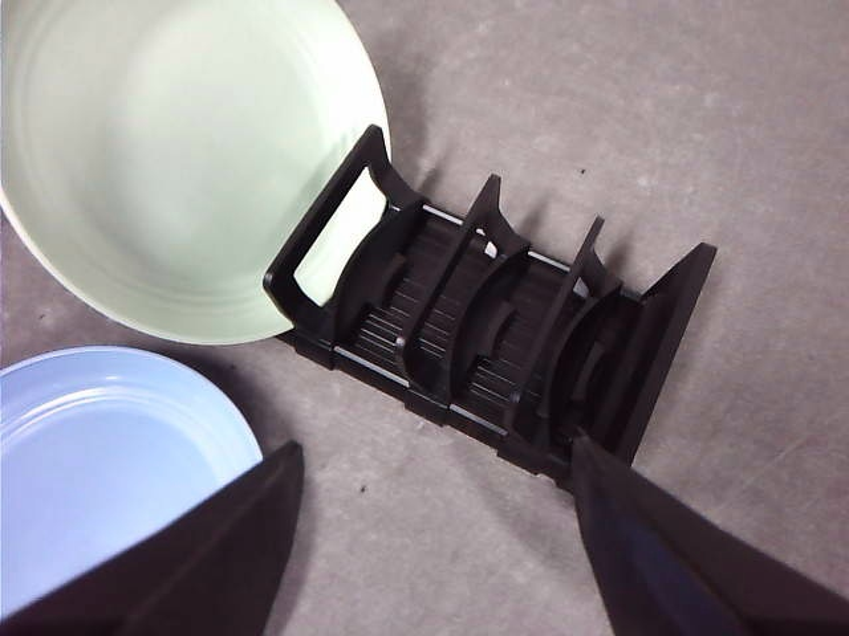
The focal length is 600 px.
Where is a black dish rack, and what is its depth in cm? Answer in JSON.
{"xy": [511, 345], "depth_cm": 33.3}
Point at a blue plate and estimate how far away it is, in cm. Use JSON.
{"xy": [120, 437], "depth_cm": 31.9}
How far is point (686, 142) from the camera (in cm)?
39.6
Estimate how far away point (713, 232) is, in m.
0.369
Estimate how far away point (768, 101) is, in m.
0.408
